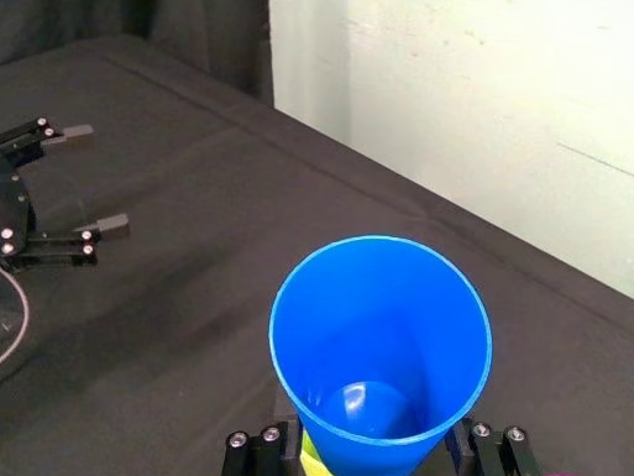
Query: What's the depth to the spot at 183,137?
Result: approx. 568 millimetres
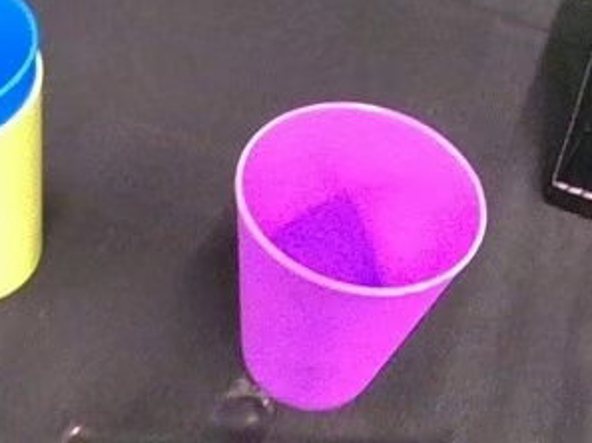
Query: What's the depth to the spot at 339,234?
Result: approx. 253 millimetres
